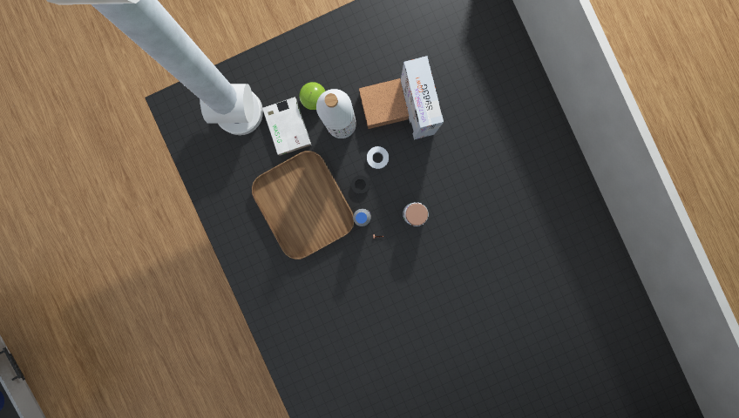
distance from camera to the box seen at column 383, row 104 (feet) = 4.4
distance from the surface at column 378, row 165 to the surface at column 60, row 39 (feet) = 5.7
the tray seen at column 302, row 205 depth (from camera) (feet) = 4.6
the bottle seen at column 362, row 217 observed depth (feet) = 4.2
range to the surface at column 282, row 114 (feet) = 4.5
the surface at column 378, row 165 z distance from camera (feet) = 4.6
